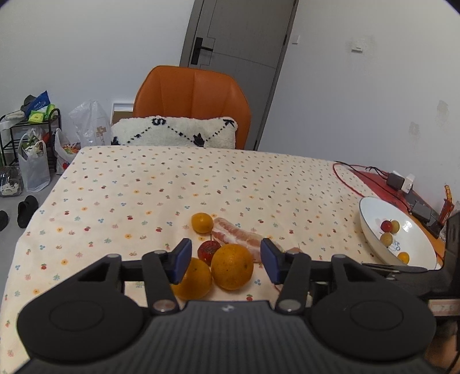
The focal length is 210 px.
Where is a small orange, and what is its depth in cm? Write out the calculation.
Position in the image: (201, 221)
Opposite edges: (191, 223), (213, 223)
Apparent span = 213 − 191 = 22 px
Real span ≈ 2.5 cm
Distance = focal length × real span ÷ apparent span = 210 × 2.5 ÷ 22 = 23.9 cm
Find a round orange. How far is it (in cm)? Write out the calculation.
Position in the image: (232, 264)
Opposite edges: (210, 267), (253, 267)
Apparent span = 253 − 210 = 43 px
Real span ≈ 3.9 cm
Distance = focal length × real span ÷ apparent span = 210 × 3.9 ÷ 43 = 19.0 cm
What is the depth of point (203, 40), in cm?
136.8
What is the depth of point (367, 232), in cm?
27.6
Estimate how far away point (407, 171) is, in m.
0.744
